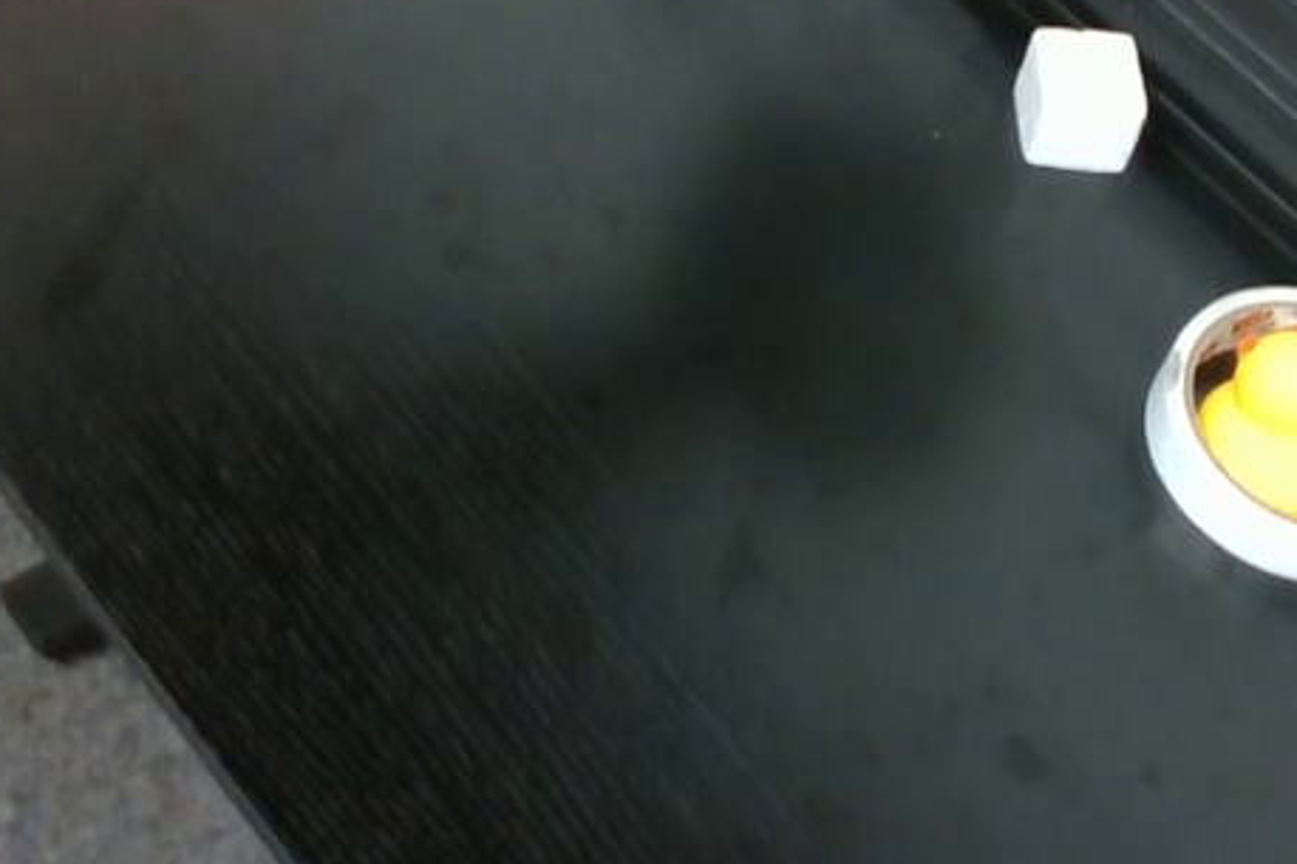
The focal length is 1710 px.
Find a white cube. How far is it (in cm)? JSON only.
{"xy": [1080, 100], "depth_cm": 55.1}
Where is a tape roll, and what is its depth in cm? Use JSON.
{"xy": [1261, 533], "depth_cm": 49.5}
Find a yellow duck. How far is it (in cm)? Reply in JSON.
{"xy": [1281, 429], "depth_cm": 49.7}
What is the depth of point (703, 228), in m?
0.523
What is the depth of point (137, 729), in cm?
117.8
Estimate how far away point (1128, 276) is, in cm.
55.3
